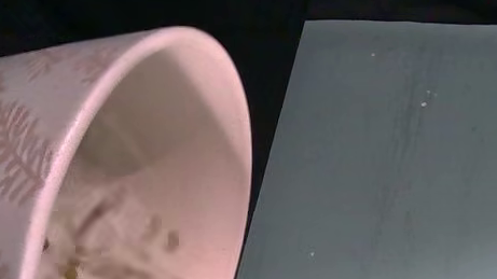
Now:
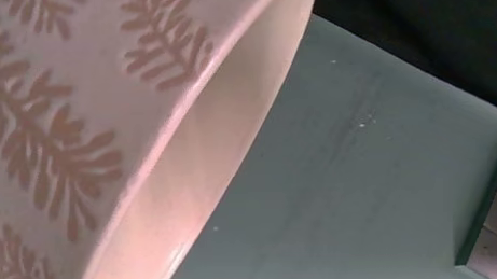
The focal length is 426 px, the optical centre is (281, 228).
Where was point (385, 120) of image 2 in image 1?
[447, 88]
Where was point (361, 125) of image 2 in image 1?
[423, 104]
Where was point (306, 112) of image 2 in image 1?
[363, 112]
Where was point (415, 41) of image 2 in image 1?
out of view
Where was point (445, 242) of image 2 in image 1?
out of view
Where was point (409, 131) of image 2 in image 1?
[477, 90]
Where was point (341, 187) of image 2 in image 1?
[423, 172]
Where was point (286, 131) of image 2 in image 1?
[349, 138]
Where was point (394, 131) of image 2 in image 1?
[460, 96]
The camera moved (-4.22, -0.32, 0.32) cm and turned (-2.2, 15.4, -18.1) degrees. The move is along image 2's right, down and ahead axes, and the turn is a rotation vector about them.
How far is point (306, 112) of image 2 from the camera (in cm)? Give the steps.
In image 1: (363, 112)
Lens distortion: small
Corrected for the turn = (363, 112) rotated by (2.2, -15.4, 18.1) degrees = (284, 111)
Disparity in x = 284 - 306 = -22 px
Pixels from centre = 284 - 281 = 3 px
Depth = (focal length * move right - pixels from centre * move ahead) / disparity = (426 * (-4.22) - 3 * 0.32) / (-22) = (-1797.72 - 0.96) / (-22) = -1798.68 / (-22) = 81.8 cm
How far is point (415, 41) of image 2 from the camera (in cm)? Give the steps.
In image 1: out of view, so can't triangulate
Estimated depth ~ 76.5 cm
